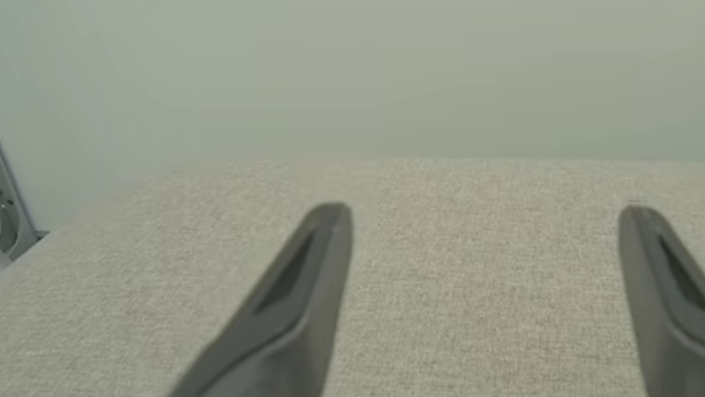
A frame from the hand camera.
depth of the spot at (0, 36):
858 millimeters
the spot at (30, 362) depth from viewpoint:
325 millimeters
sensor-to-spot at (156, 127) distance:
865 millimeters
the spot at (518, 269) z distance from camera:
314 millimeters
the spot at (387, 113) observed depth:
766 millimeters
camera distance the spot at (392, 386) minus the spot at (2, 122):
-663 millimeters
